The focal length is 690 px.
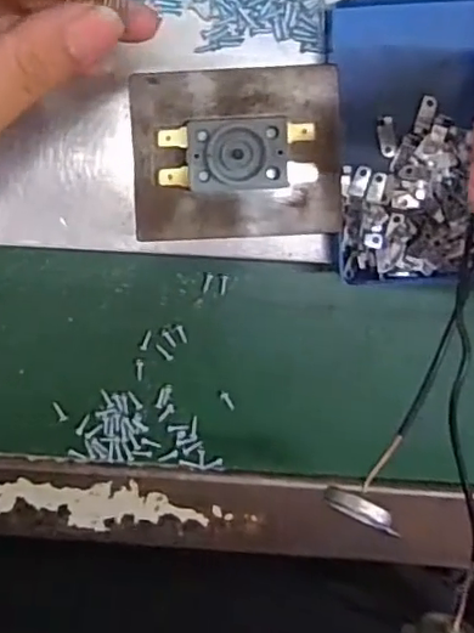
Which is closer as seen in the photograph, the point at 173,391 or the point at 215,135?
the point at 215,135

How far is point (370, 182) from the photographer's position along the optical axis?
286 mm

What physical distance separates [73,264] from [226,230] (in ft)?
0.279

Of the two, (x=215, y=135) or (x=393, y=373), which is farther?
(x=393, y=373)

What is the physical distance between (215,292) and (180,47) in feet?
0.359

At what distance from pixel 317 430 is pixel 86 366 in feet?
0.359

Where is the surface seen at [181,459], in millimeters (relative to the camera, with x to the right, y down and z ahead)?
(-27, 65, 333)

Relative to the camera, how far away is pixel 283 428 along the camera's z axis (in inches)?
13.12

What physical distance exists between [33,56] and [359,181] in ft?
0.510

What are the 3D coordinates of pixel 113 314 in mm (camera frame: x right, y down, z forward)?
(-57, -1, 315)

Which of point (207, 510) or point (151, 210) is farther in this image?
point (207, 510)

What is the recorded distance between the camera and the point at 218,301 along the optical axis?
31.8cm

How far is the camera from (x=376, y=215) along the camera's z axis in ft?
0.942

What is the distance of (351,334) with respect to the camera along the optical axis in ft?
1.053

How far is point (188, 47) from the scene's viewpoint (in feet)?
0.882

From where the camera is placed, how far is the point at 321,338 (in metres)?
0.323

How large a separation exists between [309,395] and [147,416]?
7.4cm

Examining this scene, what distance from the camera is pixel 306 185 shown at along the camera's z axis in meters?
0.263

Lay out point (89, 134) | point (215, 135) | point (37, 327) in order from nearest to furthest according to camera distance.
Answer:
1. point (215, 135)
2. point (89, 134)
3. point (37, 327)

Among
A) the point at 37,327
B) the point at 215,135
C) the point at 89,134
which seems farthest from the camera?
the point at 37,327

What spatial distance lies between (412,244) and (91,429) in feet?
0.540

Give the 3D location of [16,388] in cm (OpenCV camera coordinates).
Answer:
(-10.3, 3.3, 32.0)

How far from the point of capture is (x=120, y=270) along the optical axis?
0.313 m
